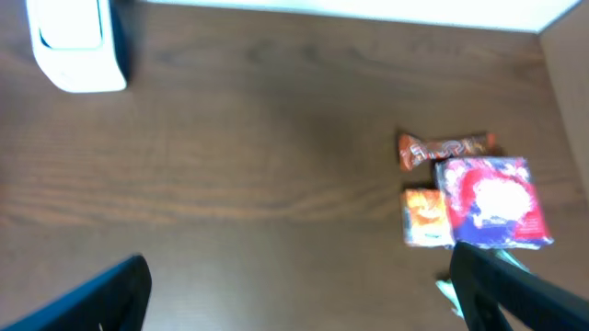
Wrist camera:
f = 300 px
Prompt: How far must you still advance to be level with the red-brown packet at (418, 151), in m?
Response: Still 0.325 metres.

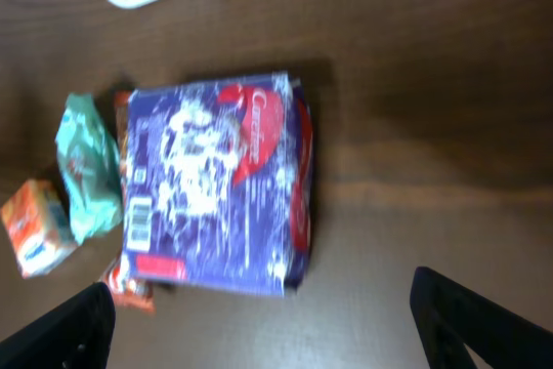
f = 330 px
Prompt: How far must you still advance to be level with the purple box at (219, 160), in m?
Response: Still 0.101 metres.

